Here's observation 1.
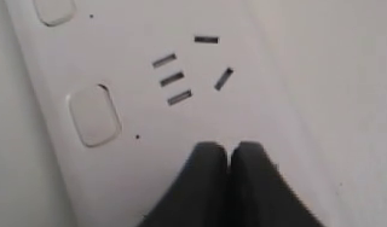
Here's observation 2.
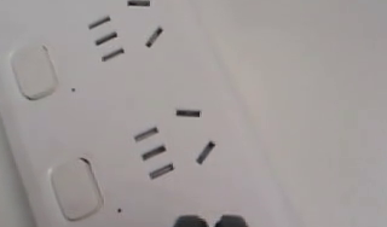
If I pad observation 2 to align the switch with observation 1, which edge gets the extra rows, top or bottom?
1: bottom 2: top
1
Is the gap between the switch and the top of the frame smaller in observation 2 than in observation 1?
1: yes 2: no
2
